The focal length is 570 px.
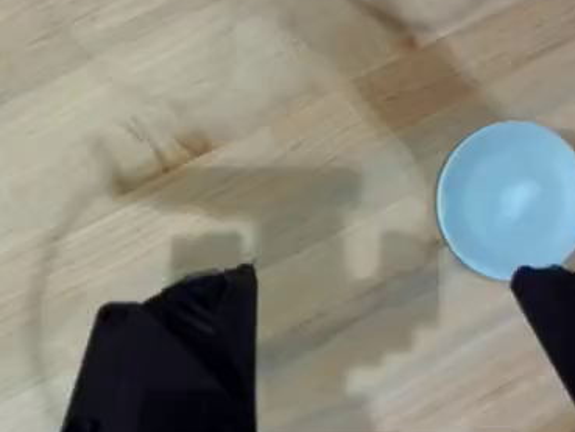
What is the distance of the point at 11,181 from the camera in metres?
0.381

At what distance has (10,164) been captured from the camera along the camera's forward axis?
1.249ft

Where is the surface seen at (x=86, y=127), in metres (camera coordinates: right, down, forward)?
(-0.139, -0.061, 0.388)

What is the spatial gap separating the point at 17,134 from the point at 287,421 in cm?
27.5

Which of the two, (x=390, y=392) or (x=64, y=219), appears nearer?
(x=64, y=219)

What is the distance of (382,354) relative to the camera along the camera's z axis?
0.411 m

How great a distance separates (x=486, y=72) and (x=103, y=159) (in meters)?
0.281

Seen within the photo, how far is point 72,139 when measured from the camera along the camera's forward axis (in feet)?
1.268

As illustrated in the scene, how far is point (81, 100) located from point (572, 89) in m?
0.354

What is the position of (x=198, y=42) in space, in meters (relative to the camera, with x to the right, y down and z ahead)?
(-0.062, -0.121, 0.399)

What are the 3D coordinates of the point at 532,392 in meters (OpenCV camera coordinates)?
(0.180, 0.130, 0.424)

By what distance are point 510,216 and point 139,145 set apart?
270 millimetres

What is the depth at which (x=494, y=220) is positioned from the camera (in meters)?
0.419

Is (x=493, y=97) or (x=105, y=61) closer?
(x=105, y=61)

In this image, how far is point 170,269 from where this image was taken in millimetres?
393

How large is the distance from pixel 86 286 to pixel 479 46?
32.9 centimetres

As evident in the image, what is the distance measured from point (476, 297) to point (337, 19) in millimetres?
223

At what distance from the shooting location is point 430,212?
1.369 ft

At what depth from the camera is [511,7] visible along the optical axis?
0.428 meters

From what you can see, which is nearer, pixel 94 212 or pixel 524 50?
pixel 94 212

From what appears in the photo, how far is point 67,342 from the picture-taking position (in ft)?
1.256
